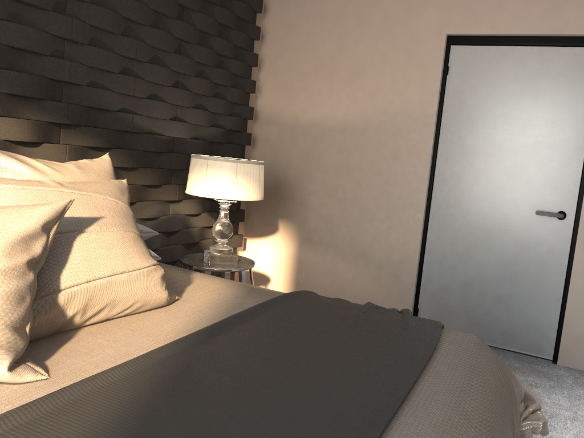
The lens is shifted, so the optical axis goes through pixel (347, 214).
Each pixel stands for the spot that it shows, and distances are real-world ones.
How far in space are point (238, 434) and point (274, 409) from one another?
0.39ft

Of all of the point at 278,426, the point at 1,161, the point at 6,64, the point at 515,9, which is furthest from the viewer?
the point at 515,9

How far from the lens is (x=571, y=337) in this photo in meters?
3.22

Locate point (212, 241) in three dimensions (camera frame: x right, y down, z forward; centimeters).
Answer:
(-97, 20, 361)

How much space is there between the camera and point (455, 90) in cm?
347

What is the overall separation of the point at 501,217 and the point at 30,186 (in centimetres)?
277

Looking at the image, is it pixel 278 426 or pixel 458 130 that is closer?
pixel 278 426

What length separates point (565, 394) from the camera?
2819 millimetres

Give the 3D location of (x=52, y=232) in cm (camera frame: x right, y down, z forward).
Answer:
(-75, 5, 128)

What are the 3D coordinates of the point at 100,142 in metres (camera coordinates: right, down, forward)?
(-1.28, -0.37, 2.60)

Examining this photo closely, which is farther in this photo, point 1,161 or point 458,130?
point 458,130

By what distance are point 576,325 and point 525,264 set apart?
488mm

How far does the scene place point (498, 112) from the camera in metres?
3.37

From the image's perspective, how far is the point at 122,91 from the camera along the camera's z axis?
8.85ft

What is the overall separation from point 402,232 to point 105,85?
6.89ft

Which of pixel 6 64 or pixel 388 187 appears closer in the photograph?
pixel 6 64

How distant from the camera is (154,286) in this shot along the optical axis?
158 centimetres

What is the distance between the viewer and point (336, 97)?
148 inches

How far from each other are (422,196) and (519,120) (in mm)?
818

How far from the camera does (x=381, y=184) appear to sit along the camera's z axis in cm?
367

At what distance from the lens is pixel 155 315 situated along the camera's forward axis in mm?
1587

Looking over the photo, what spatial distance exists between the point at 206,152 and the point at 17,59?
1357 mm

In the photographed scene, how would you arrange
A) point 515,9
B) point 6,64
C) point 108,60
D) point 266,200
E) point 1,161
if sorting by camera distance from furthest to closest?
1. point 266,200
2. point 515,9
3. point 108,60
4. point 6,64
5. point 1,161
